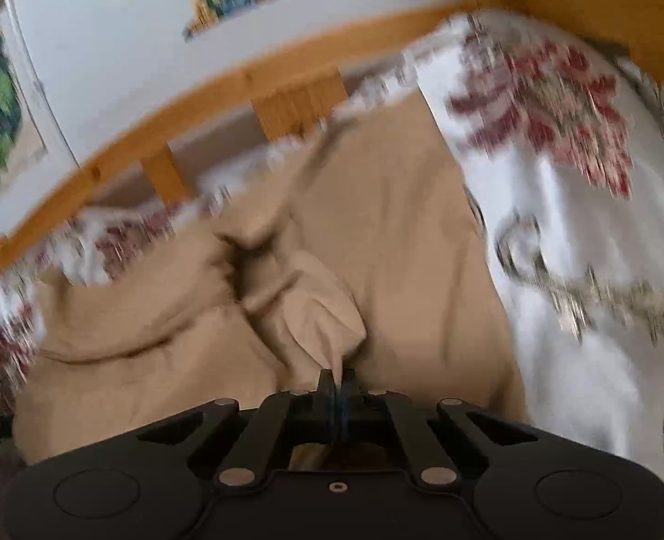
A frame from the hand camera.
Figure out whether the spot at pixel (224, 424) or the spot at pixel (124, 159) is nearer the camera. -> spot at pixel (224, 424)
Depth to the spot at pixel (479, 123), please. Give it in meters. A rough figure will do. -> 0.20
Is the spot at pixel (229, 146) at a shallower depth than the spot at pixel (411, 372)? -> no
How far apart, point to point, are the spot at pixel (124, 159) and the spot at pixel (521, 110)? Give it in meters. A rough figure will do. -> 0.50
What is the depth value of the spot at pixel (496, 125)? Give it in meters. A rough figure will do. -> 0.19
